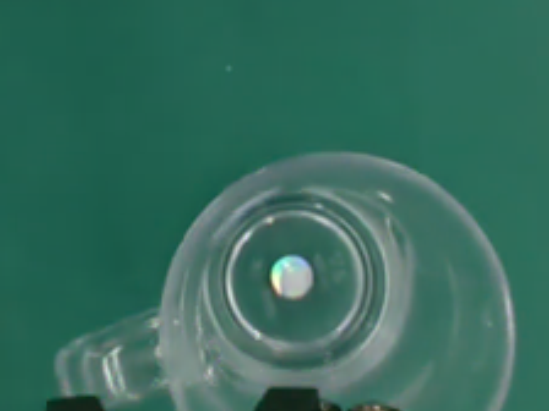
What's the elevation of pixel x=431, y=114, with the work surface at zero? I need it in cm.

0.0

